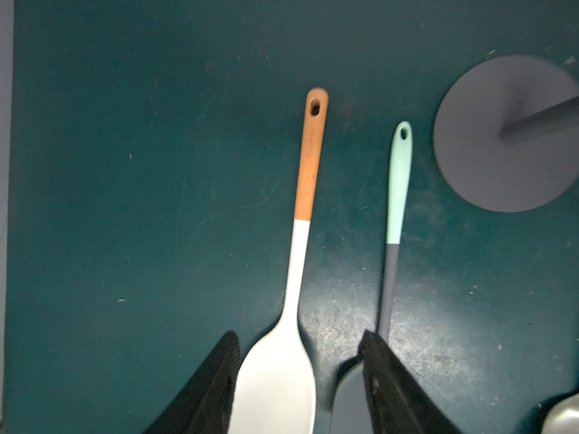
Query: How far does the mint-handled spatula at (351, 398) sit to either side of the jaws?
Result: right by 5.4 cm
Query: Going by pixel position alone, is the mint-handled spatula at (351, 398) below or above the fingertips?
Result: below
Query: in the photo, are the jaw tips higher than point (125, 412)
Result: yes
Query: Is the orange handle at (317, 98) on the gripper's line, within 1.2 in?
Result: no
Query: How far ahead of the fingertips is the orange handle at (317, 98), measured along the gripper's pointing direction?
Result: 19.5 cm
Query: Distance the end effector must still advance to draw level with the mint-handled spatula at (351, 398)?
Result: 8.1 cm
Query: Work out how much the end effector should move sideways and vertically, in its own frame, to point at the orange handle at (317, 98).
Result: right by 1.7 cm, up by 7.1 cm
